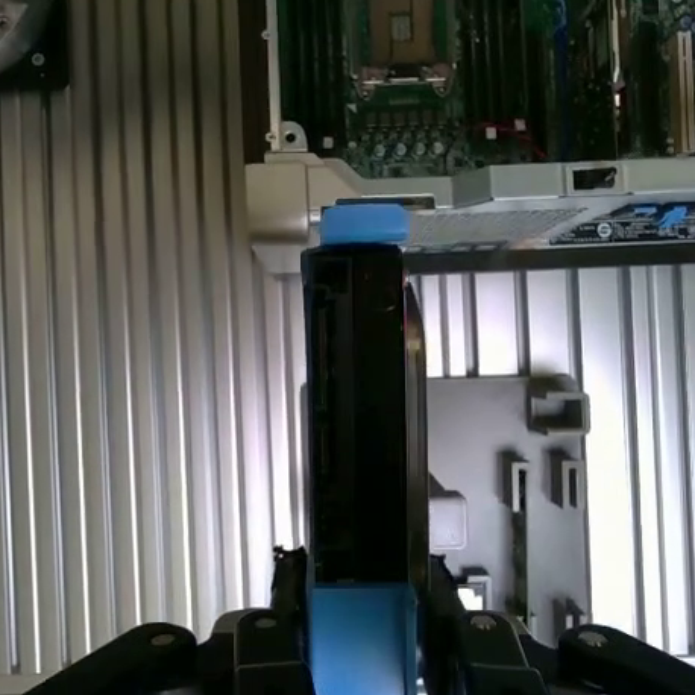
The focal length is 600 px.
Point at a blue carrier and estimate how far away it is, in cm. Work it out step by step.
Location: (366, 225)
Endpoints: (312, 456), (406, 455)
Size in the image = sqrt((406 - 312)^2 + (456 - 455)^2) = 94 px
Real size: about 1.8 cm
Depth = focal length * real size / size in the image = 600 * 1.8 / 94 = 11.5 cm
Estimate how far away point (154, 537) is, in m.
0.45
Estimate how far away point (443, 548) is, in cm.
30.4
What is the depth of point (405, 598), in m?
0.11
